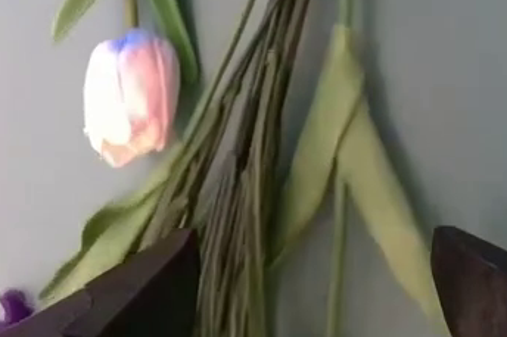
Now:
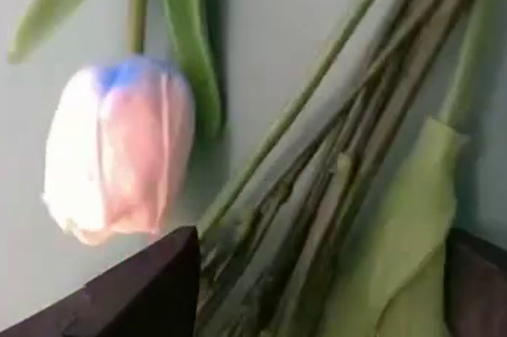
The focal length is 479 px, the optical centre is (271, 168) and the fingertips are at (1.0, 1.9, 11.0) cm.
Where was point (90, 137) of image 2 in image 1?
[113, 81]
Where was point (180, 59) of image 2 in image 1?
[165, 31]
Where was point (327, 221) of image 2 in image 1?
[268, 96]
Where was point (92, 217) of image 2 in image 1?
[121, 132]
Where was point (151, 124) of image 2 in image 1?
[151, 68]
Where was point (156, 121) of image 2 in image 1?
[155, 66]
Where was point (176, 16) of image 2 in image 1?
[158, 3]
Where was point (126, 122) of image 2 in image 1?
[135, 68]
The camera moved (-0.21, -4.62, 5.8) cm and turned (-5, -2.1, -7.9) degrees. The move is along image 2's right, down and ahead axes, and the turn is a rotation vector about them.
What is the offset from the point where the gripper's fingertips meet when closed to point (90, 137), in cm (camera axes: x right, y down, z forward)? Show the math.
In image 1: (113, 81)
Lens distortion: small
Without the rotation = (113, 81) rotated by (5, 2.1, 7.9) degrees = (145, 18)
Parallax in y = 18 - 137 = -119 px
Pixels from centre = 18 - 168 = -150 px
Depth = (focal length × move down - pixels from centre × move ahead) / parallax = (479 × (-4.62) - (-150) × 5.8) / (-119) = (-2212.98 - (-870)) / (-119) = -1342.98 / (-119) = 11.3 cm
Right of the camera = (x - centre x) × depth / focal length = (90 - 271) × 11.3 / 479 = -4.3 cm
Down from the camera = (y - centre y) × depth / focal length = (137 - 168) × 11.3 / 479 = -0.7 cm
Offset = (right, down, depth) - fingertips = (-4.3, -0.7, 11.3) - (1.0, 1.9, 11.0) = (-5.3, -2.6, 0.3) cm
Would closing now pinch that exact spot? no
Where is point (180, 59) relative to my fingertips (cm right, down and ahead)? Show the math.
In image 1: (165, 31)
Lens distortion: small
Without the rotation = (165, 31) rotated by (5, 2.1, 7.9) degrees = (203, -27)
Parallax in y = -27 - 59 = -86 px
Pixels from centre = -27 - 168 = -195 px
Depth = (focal length × move down - pixels from centre × move ahead) / parallax = (479 × (-4.62) - (-195) × 5.8) / (-86) = (-2212.98 - (-1131)) / (-86) = -1081.98 / (-86) = 12.6 cm
Right of the camera = (x - centre x) × depth / focal length = (180 - 271) × 12.6 / 479 = -2.4 cm
Down from the camera = (y - centre y) × depth / focal length = (59 - 168) × 12.6 / 479 = -2.9 cm
Offset = (right, down, depth) - fingertips = (-2.4, -2.9, 12.6) - (1.0, 1.9, 11.0) = (-3.4, -4.8, 1.6) cm
Would closing now pinch that exact spot? no
